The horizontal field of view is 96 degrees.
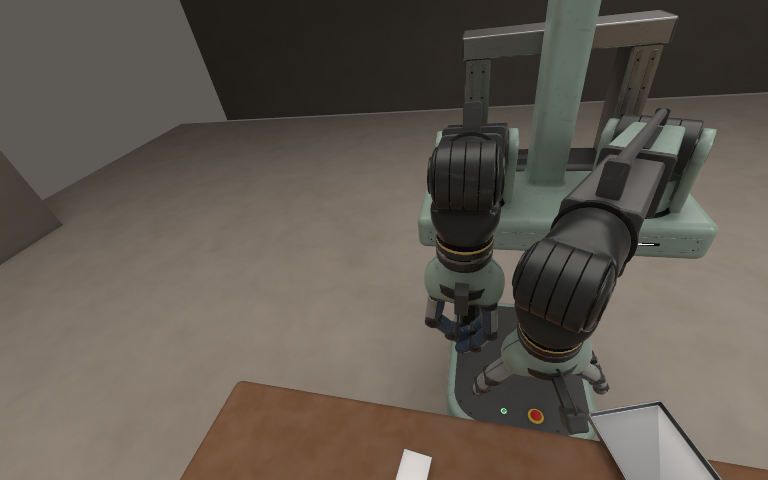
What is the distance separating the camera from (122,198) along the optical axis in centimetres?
346.8

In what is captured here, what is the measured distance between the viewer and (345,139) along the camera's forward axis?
396.8cm

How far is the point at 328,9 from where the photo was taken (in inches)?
156.31

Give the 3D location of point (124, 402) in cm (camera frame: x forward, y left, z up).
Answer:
(165.4, 122.9, -77.0)

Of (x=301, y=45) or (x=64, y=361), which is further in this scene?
(x=301, y=45)

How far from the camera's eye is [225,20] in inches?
169.33

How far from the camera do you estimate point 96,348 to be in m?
1.945

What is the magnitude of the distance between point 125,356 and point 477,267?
86.81 inches

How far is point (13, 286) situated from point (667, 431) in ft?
12.093

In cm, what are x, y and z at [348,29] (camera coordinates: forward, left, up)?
(405.1, 41.2, 244.2)

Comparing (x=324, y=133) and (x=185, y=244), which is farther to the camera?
(x=324, y=133)

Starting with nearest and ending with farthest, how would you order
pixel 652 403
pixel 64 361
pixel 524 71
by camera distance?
pixel 652 403 → pixel 64 361 → pixel 524 71

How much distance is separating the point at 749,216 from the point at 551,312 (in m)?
2.811

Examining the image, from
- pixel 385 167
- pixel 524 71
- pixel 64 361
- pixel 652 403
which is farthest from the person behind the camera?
pixel 524 71

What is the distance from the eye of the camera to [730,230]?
2.050 metres

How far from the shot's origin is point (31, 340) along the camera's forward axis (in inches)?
81.06

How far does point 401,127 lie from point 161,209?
260.0cm

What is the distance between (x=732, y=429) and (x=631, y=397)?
30.6 cm

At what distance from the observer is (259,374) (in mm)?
1682

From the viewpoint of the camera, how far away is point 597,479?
0.535 m

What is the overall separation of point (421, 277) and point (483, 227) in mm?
1759

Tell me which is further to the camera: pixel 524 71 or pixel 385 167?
pixel 524 71

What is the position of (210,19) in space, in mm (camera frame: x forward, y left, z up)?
(4334, 2153, 2737)
